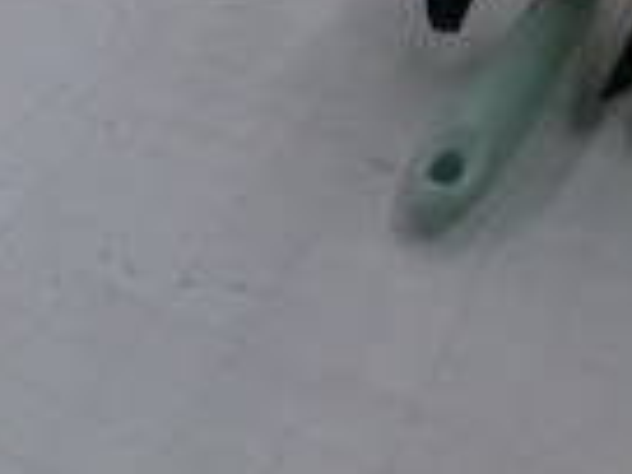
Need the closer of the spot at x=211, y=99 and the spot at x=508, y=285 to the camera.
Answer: the spot at x=508, y=285
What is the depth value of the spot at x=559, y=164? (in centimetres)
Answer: 34.4cm
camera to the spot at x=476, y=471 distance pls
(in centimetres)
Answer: 24.6cm
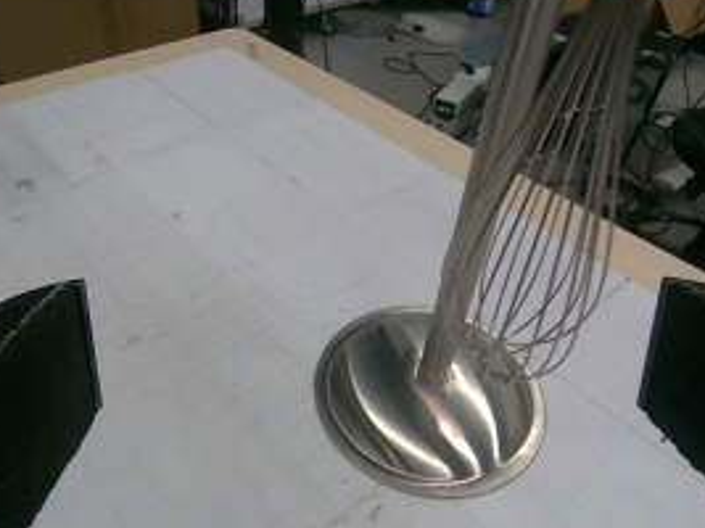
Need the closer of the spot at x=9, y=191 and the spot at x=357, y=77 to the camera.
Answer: the spot at x=9, y=191
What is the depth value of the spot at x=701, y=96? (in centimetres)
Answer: 218.4cm
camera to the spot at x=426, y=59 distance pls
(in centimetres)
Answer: 237.6cm
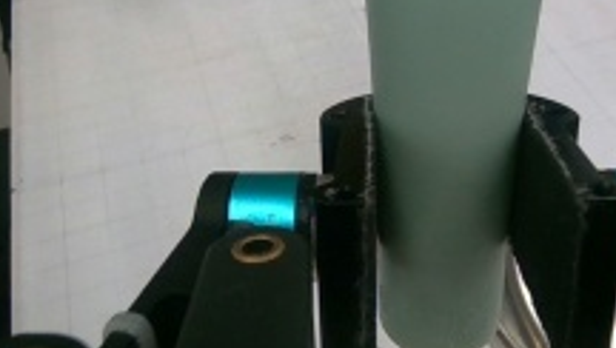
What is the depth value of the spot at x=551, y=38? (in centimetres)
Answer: 45.1cm
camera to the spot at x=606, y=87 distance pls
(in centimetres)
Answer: 41.6cm
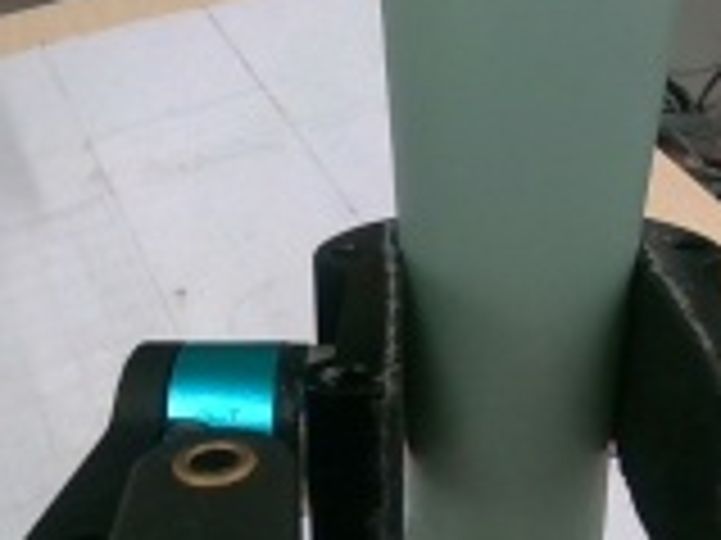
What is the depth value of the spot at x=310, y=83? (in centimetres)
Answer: 70.3cm
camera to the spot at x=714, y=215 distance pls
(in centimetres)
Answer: 60.0cm
